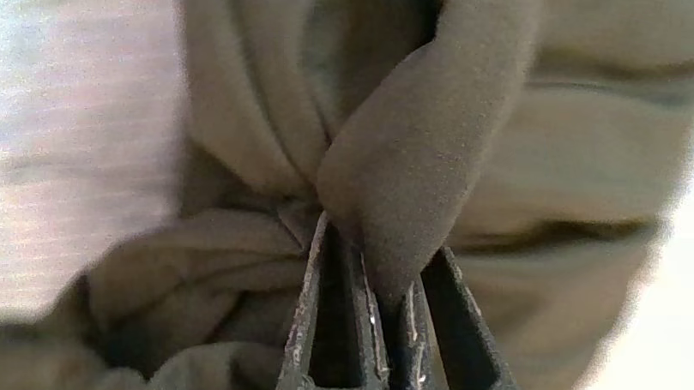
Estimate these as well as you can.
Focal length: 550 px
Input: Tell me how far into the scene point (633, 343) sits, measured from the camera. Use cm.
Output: About 28.6 centimetres.
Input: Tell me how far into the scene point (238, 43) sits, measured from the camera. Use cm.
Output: About 15.0 centimetres.
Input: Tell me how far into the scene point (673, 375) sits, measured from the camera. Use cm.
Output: About 29.6 centimetres.
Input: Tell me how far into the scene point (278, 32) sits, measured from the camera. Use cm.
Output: About 14.5 centimetres.
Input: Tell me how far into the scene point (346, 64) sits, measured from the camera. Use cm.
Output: About 15.1 centimetres.
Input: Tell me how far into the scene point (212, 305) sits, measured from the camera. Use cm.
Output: About 17.7 centimetres.
